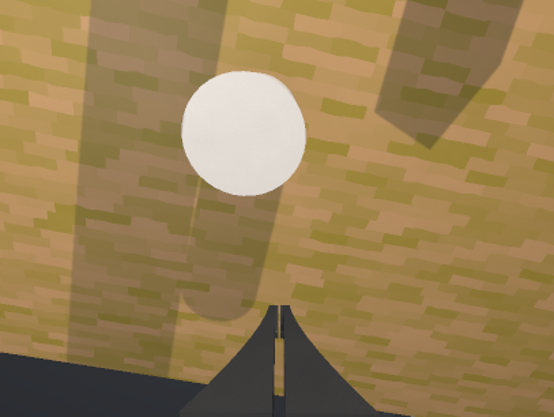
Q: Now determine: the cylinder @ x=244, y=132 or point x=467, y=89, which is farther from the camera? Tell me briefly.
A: Probably point x=467, y=89.
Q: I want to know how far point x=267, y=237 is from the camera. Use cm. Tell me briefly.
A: Close to 25.6 cm.
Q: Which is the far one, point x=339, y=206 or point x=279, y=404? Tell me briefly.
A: Point x=279, y=404 is further.
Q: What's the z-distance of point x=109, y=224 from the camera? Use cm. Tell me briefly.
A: Estimated at 25.3 cm.
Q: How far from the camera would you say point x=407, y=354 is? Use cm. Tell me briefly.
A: Somewhere near 31.2 cm.
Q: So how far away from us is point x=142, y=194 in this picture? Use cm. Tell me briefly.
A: Around 24.1 cm.
